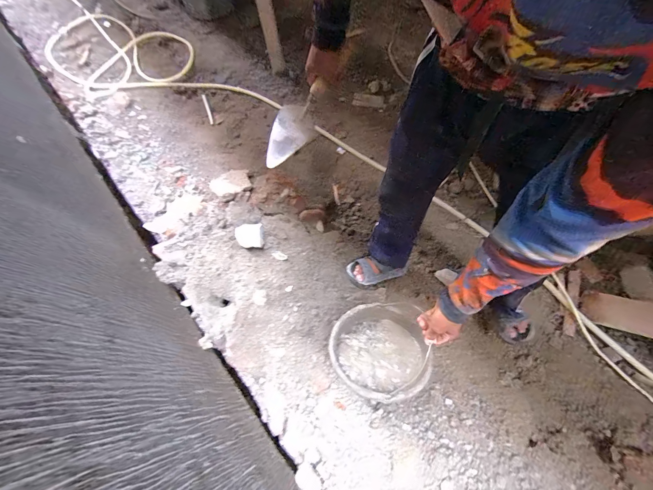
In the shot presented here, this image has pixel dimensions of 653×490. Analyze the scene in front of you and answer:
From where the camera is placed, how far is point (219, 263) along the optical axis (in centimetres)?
89.2

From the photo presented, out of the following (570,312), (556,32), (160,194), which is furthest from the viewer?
(160,194)

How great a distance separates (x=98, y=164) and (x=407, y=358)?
5.782ft

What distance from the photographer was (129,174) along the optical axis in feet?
4.942

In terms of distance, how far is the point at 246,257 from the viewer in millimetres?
897

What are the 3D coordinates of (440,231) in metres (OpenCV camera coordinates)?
(0.497, -0.060, 1.241)

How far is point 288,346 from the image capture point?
0.853 metres

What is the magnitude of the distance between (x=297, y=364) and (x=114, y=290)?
0.509m

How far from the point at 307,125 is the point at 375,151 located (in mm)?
909

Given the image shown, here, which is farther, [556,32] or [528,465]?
[528,465]

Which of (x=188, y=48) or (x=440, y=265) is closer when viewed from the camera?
(x=440, y=265)

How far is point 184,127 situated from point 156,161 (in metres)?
0.304

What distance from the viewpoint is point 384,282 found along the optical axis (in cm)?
105.3

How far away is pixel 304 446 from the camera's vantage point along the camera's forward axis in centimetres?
78.3

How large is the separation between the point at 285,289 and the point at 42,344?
542 mm

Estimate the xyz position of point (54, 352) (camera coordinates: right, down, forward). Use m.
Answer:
(-0.358, 0.142, 0.374)

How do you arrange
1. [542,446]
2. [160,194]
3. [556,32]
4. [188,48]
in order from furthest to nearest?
[188,48], [160,194], [542,446], [556,32]

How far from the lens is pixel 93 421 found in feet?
1.162

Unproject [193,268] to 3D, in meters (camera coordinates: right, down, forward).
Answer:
(-0.435, 0.077, 0.931)

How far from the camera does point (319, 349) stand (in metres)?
0.842

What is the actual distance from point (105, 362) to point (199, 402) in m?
0.226

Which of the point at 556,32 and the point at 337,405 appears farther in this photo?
the point at 337,405

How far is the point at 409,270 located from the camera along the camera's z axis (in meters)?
1.182
